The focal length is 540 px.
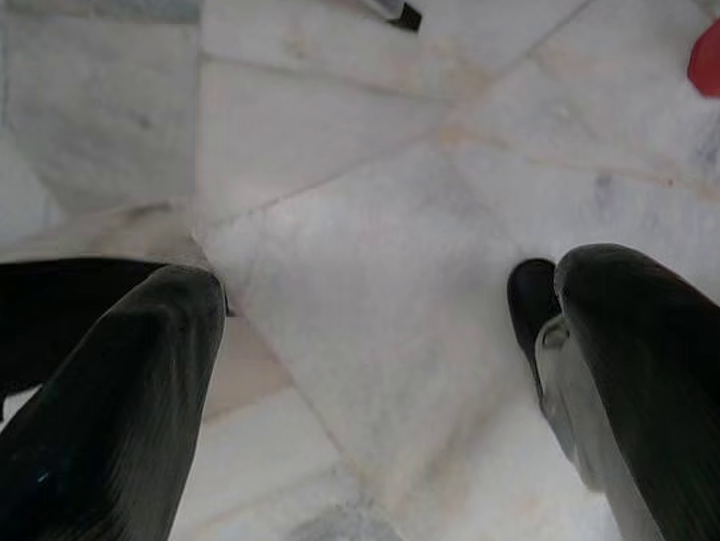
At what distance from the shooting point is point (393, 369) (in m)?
0.65

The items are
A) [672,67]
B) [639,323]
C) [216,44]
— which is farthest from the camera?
[216,44]

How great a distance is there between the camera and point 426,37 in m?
0.64

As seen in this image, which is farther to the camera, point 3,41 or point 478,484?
point 3,41

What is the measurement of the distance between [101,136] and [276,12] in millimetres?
290

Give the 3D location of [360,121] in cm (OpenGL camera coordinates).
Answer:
(0.0, 18.1, -65.5)

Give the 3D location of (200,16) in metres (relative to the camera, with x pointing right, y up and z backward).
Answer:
(-0.208, 0.330, -0.693)

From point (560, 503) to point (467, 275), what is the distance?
27.8 cm

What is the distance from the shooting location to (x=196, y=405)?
89mm

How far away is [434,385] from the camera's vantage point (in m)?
0.64

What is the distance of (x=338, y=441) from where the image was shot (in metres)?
0.67

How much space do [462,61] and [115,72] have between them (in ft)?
1.52

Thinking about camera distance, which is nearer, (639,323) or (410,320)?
(639,323)

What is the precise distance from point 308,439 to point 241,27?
0.53 metres

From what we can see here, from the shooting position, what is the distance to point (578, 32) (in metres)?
0.61

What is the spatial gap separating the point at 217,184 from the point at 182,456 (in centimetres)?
64.6

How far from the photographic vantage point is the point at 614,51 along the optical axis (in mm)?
601

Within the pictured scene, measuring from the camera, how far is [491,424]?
63.3cm

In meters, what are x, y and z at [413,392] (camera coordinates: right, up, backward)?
(0.063, -0.144, -0.649)

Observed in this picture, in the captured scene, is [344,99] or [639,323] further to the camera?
[344,99]

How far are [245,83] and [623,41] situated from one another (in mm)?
451

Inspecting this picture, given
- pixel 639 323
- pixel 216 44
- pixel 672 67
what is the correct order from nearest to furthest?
pixel 639 323 < pixel 672 67 < pixel 216 44

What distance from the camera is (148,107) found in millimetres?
713
